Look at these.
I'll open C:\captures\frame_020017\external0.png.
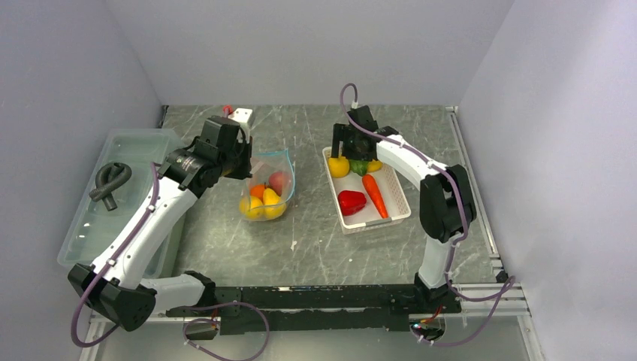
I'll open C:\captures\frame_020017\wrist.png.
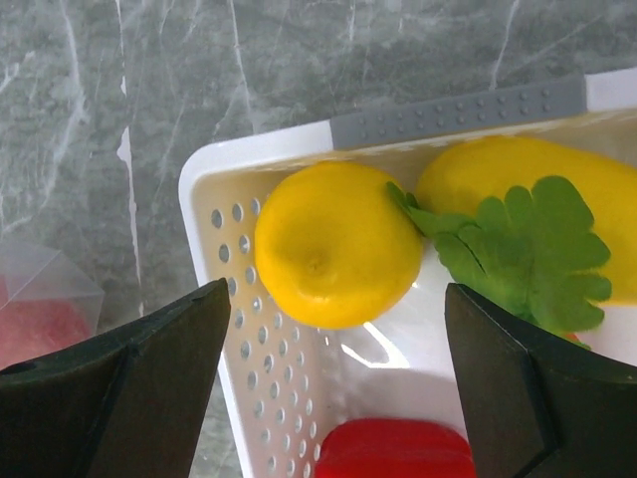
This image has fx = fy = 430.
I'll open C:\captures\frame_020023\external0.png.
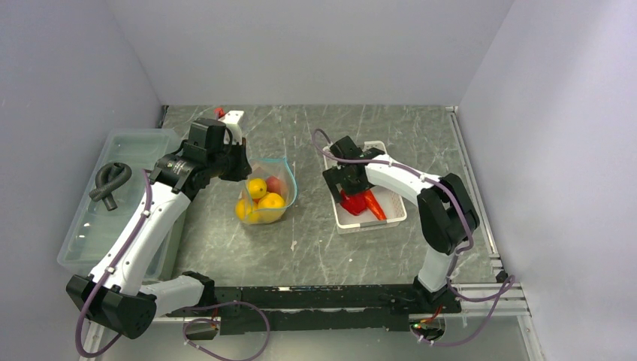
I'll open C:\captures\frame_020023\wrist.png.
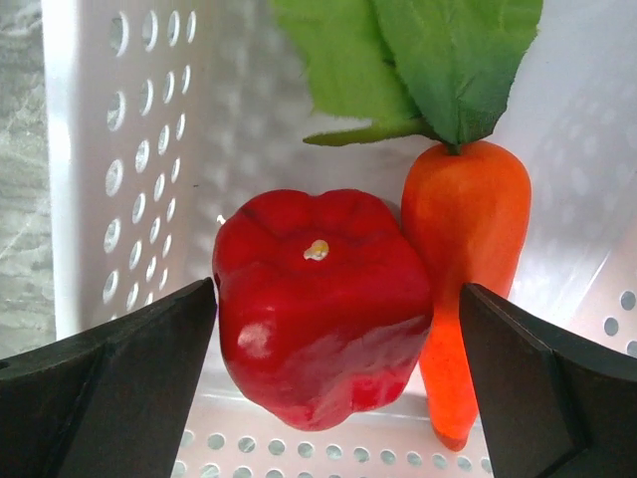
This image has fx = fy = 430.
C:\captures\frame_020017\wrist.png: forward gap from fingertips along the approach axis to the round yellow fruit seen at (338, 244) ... 25 mm
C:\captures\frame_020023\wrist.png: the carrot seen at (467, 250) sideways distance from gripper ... 43 mm to the right
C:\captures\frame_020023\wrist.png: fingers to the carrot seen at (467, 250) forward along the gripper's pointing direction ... 8 mm
